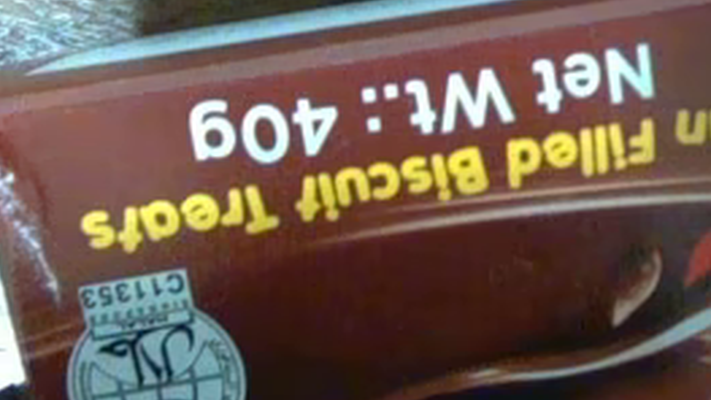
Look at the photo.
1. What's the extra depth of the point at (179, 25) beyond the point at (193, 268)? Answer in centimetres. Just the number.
3.5
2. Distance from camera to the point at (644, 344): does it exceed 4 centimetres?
Yes.
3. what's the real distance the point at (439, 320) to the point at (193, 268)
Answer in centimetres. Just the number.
1.7
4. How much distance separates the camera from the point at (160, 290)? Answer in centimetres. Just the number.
6.4
